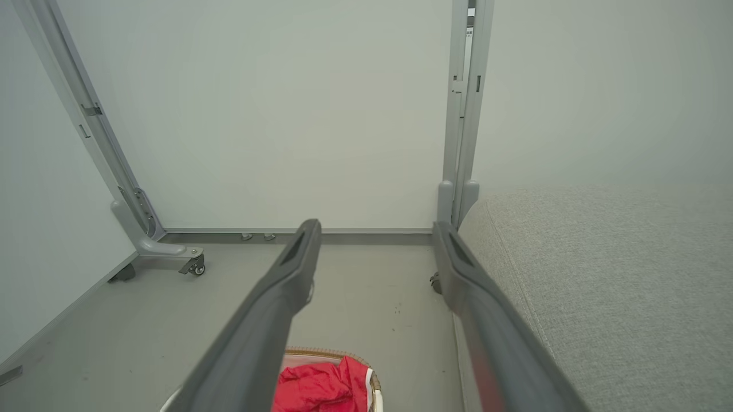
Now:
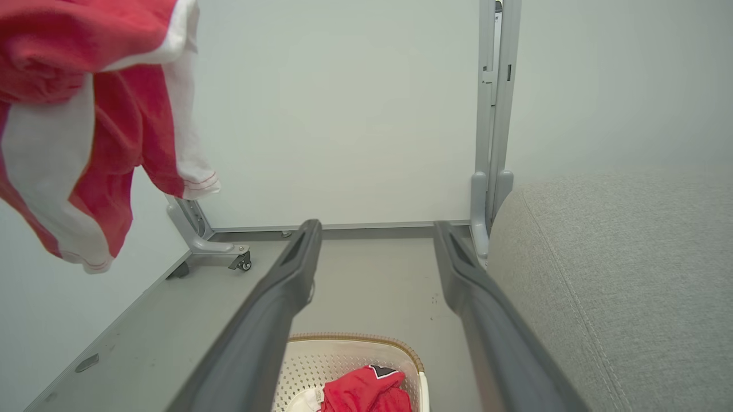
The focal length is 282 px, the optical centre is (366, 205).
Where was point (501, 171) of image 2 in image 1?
[468, 181]
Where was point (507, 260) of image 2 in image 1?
hidden
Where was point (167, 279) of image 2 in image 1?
[109, 282]
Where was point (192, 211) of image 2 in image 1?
[142, 208]
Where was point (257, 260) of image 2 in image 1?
[212, 264]
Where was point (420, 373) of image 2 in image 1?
[376, 391]
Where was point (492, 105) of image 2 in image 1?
[461, 115]
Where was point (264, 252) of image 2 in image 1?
[219, 255]
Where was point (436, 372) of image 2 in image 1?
[393, 390]
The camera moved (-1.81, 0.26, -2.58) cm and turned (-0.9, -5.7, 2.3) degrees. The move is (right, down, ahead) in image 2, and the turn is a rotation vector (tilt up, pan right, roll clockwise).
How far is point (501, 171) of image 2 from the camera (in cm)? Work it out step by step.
In image 1: (468, 181)
Lens distortion: small
Without the rotation = (468, 181) rotated by (0.9, 5.7, -2.3) degrees = (500, 171)
Disparity in x = 500 − 501 = -1 px, too small to triangulate
Depth by eye ≈ 75.1 cm
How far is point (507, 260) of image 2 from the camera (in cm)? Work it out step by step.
In image 1: hidden, so can't triangulate
Depth by eye ≈ 43.7 cm
